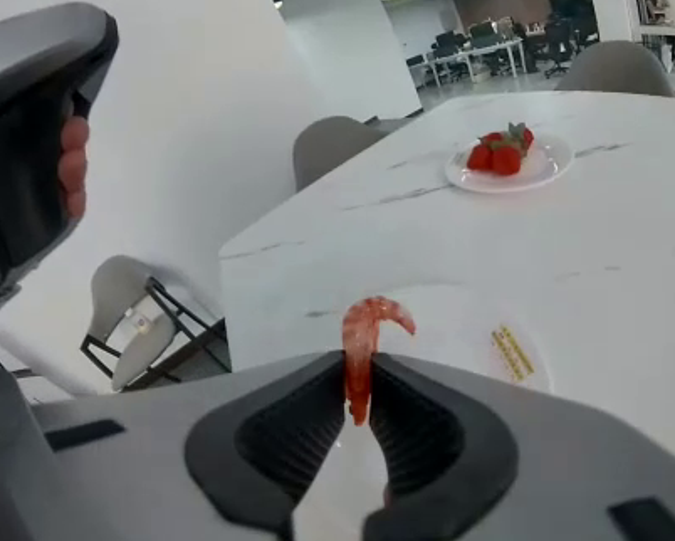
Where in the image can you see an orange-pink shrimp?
(370, 321)

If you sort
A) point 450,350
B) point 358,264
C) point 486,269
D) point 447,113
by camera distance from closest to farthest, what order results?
point 450,350
point 486,269
point 358,264
point 447,113

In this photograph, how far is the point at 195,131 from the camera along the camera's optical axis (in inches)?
39.80

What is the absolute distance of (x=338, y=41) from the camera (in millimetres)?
3162

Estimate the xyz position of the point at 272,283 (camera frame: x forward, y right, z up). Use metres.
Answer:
(0.307, -0.078, -0.016)

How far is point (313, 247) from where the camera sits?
32.0 centimetres

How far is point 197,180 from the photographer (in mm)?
1125

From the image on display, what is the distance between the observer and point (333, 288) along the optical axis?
250 millimetres

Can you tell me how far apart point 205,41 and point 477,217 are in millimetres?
1363

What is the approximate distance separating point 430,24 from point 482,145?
7.378 meters

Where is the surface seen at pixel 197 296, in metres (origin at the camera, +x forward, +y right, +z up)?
(1.425, -0.823, -0.167)

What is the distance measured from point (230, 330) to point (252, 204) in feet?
3.742

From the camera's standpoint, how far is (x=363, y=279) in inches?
9.38

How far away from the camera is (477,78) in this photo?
4.168m

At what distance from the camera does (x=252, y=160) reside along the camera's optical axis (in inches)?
46.46

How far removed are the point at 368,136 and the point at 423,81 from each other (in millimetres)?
7083

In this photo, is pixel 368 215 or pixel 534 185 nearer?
pixel 534 185

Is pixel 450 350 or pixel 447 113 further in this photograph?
pixel 447 113
